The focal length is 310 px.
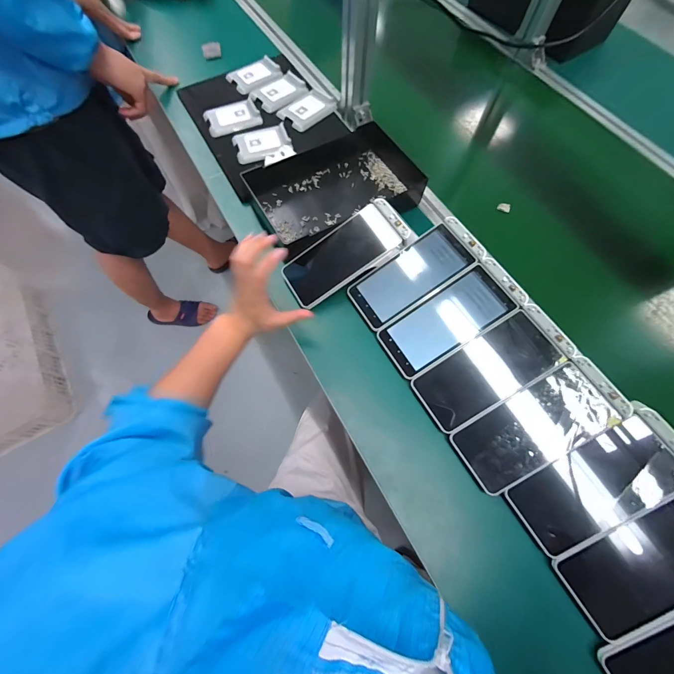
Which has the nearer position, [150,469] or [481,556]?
[150,469]

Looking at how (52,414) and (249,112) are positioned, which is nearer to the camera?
(249,112)

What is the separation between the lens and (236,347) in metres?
0.426

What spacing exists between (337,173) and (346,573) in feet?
1.875

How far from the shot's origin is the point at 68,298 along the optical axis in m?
1.281

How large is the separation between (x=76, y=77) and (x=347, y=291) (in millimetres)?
593

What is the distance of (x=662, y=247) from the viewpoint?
2.173ft

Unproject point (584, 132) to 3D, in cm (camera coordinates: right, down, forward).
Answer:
(55.2, -45.8, 68.3)

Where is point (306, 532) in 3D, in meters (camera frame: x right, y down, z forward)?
(-0.027, 0.174, 0.273)

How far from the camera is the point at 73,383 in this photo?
122.7cm

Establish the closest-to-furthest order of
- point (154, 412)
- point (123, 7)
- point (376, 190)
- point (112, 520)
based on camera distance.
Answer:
point (112, 520), point (154, 412), point (376, 190), point (123, 7)

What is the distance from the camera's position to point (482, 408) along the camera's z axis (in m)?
0.376

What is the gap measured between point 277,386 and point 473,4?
122.8 centimetres

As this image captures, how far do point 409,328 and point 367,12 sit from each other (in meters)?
0.477

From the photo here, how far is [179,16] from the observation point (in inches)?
33.63

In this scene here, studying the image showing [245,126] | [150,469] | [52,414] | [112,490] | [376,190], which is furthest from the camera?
[52,414]

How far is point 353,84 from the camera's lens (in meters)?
0.544

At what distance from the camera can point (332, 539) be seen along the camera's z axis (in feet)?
0.911

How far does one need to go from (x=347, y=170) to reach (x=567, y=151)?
0.586 meters

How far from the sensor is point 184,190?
1.330 metres

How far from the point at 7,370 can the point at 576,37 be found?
71.50 inches

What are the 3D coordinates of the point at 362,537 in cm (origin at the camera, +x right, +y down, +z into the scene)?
(2.6, 20.7, 31.5)

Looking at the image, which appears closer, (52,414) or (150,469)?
(150,469)
